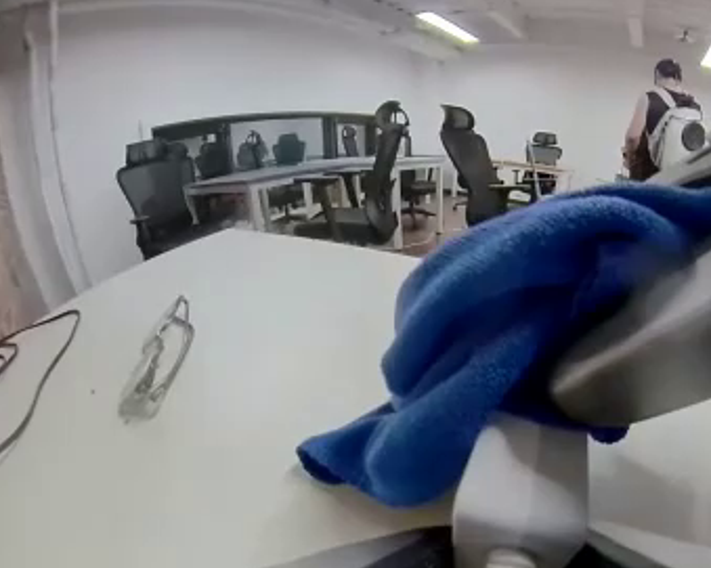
Q: What's the camera's distance to the white power strip at x=525, y=472 in metres? A rough figure will do. Just the number.
A: 0.06
Q: For the spot at pixel x=374, y=390 and the spot at pixel x=565, y=135, which is farther from the camera?
A: spot at pixel x=565, y=135
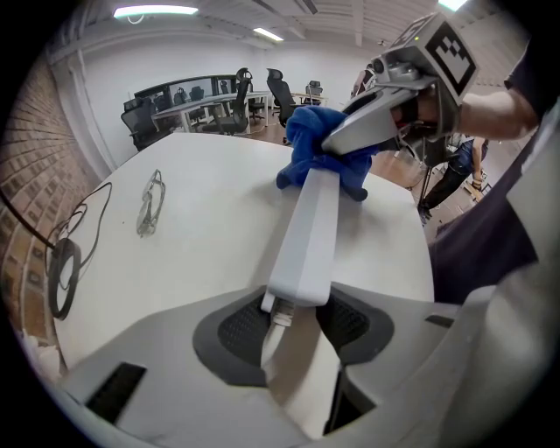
Q: What's the camera's distance to the blue cloth at x=317, y=151 in metres? A rough figure will do. Just the number.
A: 0.13
